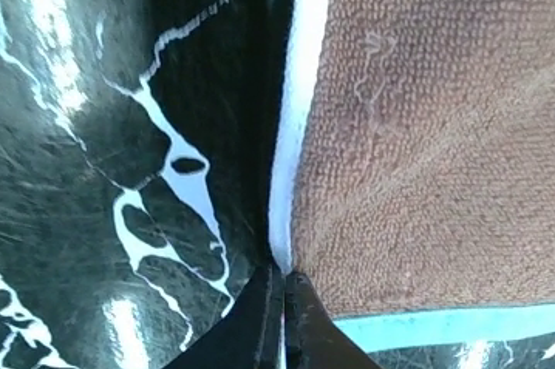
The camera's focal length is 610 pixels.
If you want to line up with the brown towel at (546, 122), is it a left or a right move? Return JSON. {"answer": "right"}
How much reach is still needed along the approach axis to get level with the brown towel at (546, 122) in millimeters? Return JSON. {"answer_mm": 24}
